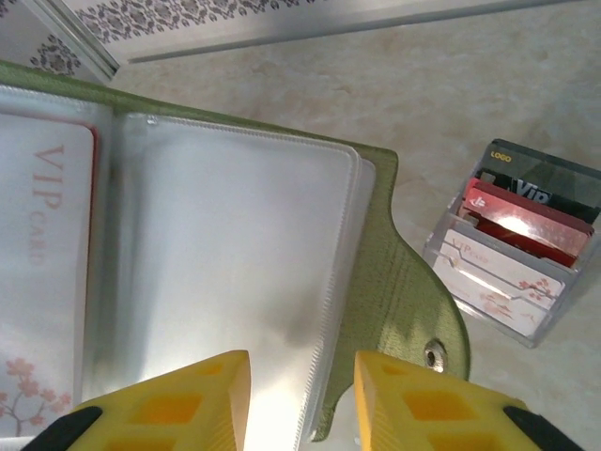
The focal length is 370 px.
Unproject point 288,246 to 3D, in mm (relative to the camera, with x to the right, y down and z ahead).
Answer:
(-3, 5, 100)

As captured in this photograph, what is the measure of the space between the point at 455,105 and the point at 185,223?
399 millimetres

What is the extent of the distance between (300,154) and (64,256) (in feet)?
0.216

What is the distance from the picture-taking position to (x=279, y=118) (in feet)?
1.656

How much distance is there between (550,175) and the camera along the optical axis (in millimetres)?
273

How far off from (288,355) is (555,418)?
0.260m

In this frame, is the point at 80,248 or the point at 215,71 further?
the point at 215,71

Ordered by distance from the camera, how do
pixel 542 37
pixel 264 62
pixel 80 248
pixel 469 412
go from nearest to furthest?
pixel 469 412, pixel 80 248, pixel 542 37, pixel 264 62

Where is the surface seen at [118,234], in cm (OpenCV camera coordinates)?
(-4.9, 0.1, 9.9)

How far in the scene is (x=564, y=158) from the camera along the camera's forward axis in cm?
34.2

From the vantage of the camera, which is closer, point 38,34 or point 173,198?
point 173,198

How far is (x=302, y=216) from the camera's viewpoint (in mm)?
98

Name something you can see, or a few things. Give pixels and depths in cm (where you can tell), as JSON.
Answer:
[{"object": "dark card", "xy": [545, 183], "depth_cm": 27.7}, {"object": "clear plastic stand", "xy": [511, 320]}, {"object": "red card", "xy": [521, 222], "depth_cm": 27.5}, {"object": "white VIP credit card", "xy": [42, 282], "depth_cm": 9.4}, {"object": "card holder", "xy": [394, 292]}]

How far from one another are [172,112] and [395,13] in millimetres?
533

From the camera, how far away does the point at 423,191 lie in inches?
14.91

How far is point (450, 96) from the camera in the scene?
1.384 feet

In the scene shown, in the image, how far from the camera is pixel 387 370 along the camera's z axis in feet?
0.257

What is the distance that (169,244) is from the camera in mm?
100
